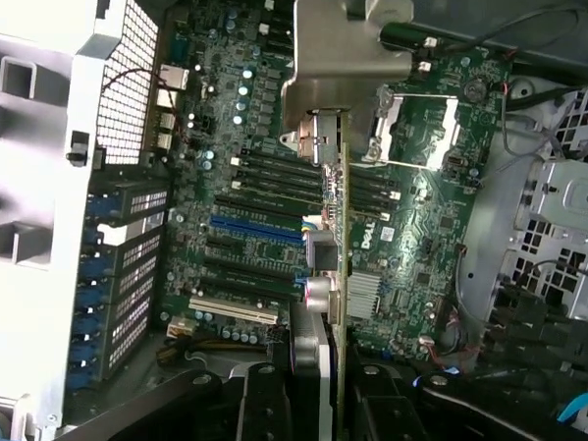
Operator: Give me the depth of the green motherboard at x=417, y=232.
Robot: The green motherboard at x=417, y=232 sits about 14.8in away.
Operator: What's the z-distance of the surface at x=123, y=160 from the camera?
Robot: Roughly 11.5in from the viewpoint.
Operator: How far is the green motherboard at x=417, y=232 located from the surface at x=409, y=336?
Robot: My estimate is 4.2in.
Operator: Let me know the depth of the surface at x=409, y=336.
Robot: The surface at x=409, y=336 sits about 15.4in away.
Operator: Of the surface at x=470, y=42 and the surface at x=7, y=378, which lies nearer to the camera?
Robot: The surface at x=470, y=42 is closest.
